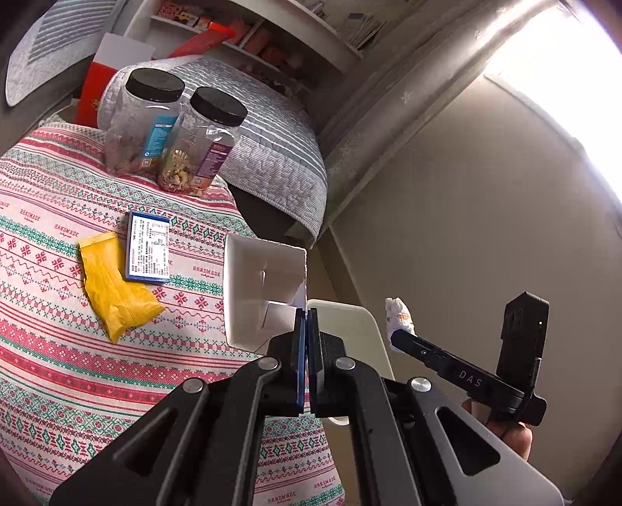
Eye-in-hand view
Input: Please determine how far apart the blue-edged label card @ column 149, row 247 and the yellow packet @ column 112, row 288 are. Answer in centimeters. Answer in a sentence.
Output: A string stretched from the blue-edged label card @ column 149, row 247 to the yellow packet @ column 112, row 288 would measure 7.0 cm.
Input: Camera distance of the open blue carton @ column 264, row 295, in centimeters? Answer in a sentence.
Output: From where the picture was taken, the open blue carton @ column 264, row 295 is about 13.8 cm away.
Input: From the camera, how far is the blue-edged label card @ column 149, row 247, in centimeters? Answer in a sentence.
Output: The depth of the blue-edged label card @ column 149, row 247 is 24.5 cm.
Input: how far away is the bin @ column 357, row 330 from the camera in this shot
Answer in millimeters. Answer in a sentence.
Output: The bin @ column 357, row 330 appears at a camera distance of 524 mm.
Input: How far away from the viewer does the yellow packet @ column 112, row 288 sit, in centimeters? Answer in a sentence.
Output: The depth of the yellow packet @ column 112, row 288 is 19.5 cm.
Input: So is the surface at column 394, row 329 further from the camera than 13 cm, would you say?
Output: yes
